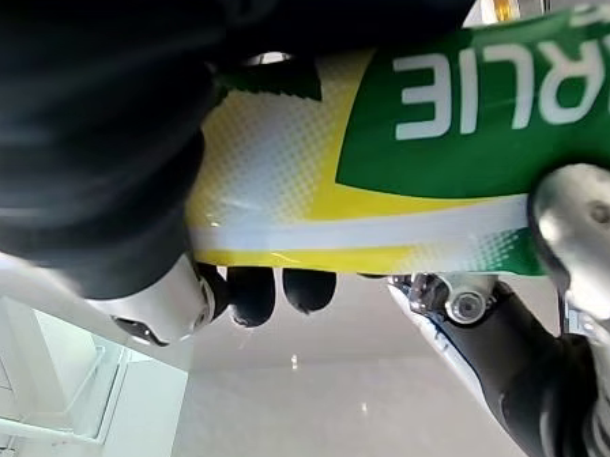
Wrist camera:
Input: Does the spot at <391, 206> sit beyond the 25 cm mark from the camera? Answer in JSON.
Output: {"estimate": false}
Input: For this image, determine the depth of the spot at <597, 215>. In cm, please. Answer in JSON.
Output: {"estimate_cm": 7.7}
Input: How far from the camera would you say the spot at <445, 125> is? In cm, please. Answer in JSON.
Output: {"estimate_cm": 10.8}
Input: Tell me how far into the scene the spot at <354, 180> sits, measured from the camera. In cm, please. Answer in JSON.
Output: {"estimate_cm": 11.6}
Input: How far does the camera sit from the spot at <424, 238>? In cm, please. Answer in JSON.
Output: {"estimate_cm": 11.0}
